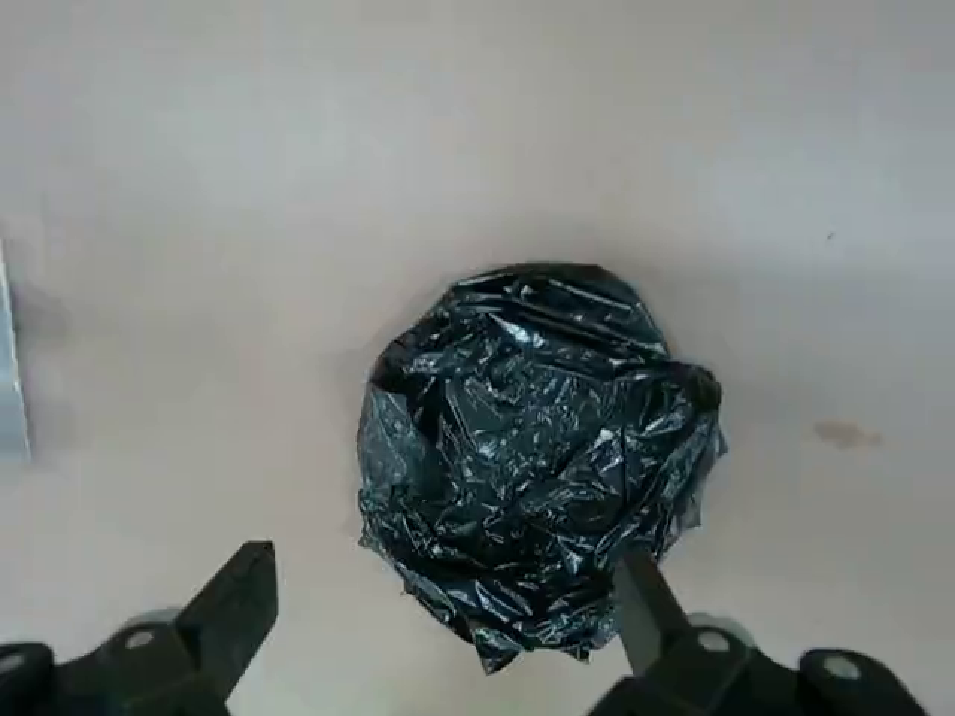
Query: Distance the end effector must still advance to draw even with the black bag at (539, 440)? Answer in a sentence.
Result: Moving straight along its axis, the tool tip reaches the level of the black bag after 399 mm.
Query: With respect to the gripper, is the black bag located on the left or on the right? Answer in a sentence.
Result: From the hand's current position, the black bag is to the right.
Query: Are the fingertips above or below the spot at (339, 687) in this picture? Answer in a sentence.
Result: The fingertips appear above the spot at (339, 687) in the picture.
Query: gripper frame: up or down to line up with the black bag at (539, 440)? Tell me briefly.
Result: It's down in the gripper's frame.
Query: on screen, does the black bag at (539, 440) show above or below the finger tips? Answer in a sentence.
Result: In the picture, the black bag at (539, 440) is above the finger tips.
